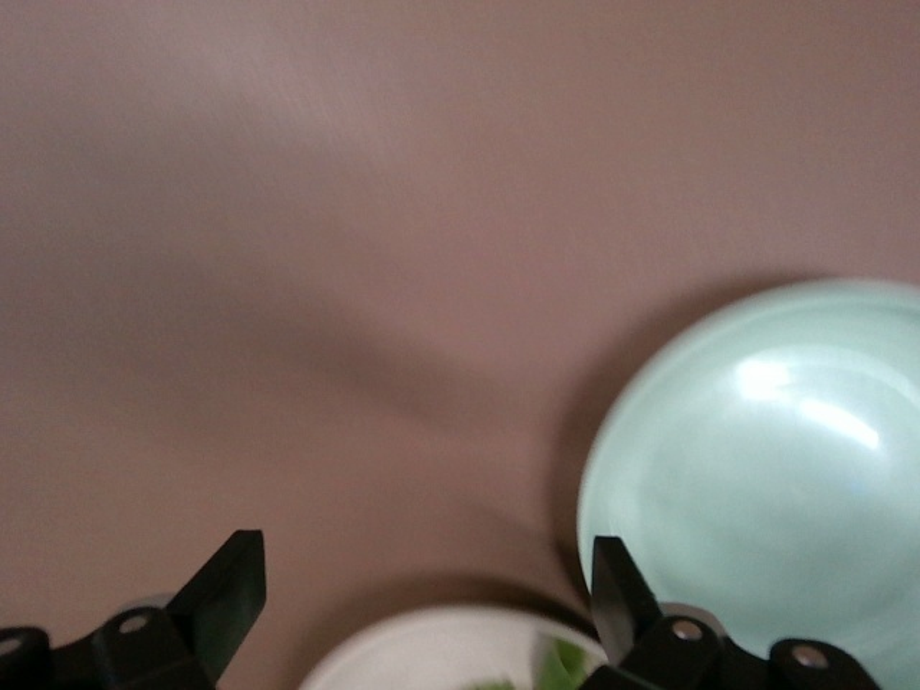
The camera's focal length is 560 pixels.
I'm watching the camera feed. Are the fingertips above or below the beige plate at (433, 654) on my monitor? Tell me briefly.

In the image, the fingertips are above the beige plate at (433, 654).

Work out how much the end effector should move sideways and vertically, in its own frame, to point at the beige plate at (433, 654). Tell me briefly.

Go 0.005 metres to the left and 0.092 metres down.

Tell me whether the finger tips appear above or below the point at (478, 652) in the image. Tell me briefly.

The finger tips appear above the point at (478, 652) in the image.

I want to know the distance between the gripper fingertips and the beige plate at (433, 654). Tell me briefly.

0.131 metres from the fingertips.

